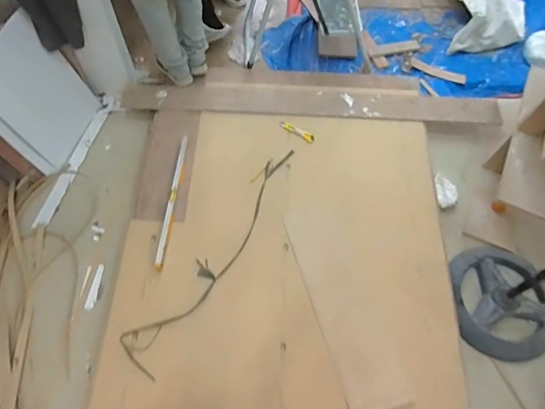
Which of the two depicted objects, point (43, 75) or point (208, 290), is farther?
point (43, 75)

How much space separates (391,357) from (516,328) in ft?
1.707

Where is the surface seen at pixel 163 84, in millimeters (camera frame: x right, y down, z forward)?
(-527, -580, 1932)

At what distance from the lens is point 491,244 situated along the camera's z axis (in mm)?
1710

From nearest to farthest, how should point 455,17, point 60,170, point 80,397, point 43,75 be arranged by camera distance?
1. point 80,397
2. point 43,75
3. point 60,170
4. point 455,17

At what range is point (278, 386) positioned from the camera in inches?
54.11

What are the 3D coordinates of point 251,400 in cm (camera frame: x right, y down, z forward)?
(-7.3, 65.8, 136.2)

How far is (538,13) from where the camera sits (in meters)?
2.287

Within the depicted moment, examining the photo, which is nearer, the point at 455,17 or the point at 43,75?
the point at 43,75

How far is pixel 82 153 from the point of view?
6.233ft

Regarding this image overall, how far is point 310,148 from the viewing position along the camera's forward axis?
1800 millimetres

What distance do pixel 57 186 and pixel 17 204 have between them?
0.582 feet

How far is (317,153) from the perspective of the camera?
5.862 ft

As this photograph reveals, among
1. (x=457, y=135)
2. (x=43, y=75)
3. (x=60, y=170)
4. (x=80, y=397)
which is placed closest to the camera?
(x=80, y=397)

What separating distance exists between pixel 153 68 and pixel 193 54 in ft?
1.434

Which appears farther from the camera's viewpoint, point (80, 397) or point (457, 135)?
point (457, 135)

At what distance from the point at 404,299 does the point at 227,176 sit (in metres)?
0.855

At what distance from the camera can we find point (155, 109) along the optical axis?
6.188 ft

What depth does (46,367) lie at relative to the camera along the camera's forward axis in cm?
141.1

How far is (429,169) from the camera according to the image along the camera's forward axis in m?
1.818

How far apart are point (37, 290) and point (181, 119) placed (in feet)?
3.036

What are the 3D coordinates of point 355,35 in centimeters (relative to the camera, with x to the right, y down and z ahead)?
(39.3, -80.2, 195.5)

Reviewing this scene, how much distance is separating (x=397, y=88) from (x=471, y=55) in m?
0.629
